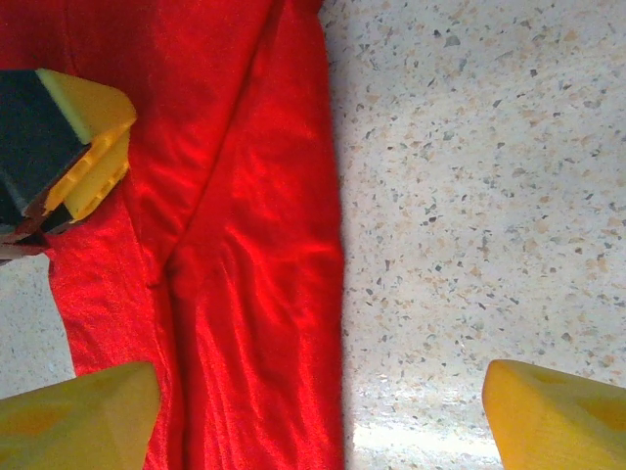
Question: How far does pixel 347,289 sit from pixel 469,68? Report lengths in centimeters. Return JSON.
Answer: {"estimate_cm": 10.5}

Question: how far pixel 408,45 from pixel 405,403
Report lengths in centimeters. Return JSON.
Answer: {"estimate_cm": 15.4}

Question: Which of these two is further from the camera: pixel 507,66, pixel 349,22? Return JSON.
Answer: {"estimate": "pixel 349,22"}

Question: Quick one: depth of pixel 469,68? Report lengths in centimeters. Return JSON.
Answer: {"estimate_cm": 14.4}

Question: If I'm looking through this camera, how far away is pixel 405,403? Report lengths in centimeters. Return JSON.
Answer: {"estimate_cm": 17.3}

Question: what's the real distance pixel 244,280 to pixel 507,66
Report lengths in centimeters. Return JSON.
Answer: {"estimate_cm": 14.3}

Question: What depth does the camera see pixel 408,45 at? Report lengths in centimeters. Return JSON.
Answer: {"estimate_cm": 15.4}

